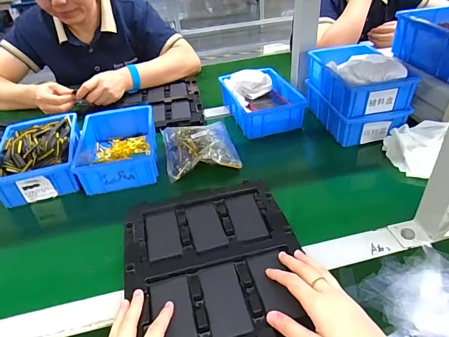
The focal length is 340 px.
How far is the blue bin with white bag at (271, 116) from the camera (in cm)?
75.6
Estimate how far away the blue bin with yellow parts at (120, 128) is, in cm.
66.0
